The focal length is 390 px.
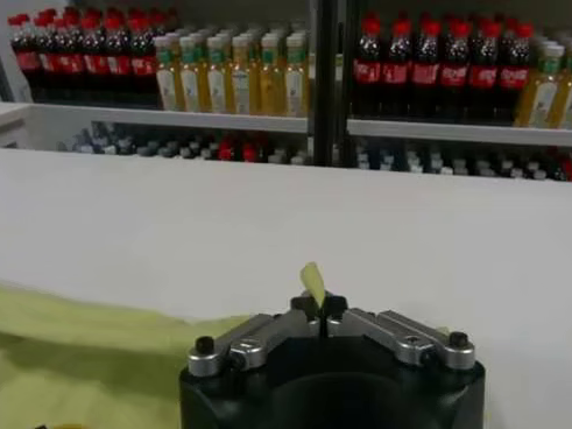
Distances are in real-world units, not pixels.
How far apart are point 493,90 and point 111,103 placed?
1065mm

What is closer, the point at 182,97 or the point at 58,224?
the point at 58,224

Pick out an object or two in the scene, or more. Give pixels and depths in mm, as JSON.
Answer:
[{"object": "shirt", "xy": [39, 349], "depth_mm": 293}]

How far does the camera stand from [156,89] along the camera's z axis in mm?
1134

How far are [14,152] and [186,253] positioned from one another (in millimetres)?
438

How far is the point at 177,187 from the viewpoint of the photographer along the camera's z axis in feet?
1.729

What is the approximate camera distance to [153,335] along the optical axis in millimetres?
284

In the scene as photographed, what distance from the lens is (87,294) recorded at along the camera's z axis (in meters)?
0.351

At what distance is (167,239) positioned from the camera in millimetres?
422

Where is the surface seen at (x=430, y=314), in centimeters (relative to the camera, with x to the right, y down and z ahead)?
(12.2, 8.4, 31.8)

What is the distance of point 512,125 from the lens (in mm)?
979

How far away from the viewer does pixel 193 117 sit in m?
1.103

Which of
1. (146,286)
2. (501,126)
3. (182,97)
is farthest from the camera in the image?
(182,97)

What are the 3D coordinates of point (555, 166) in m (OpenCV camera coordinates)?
(0.802, -0.144, 1.097)

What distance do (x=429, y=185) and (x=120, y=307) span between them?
401 mm

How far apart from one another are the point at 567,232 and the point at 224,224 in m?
0.389

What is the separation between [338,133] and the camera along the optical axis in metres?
0.990

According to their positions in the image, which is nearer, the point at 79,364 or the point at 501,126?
the point at 79,364
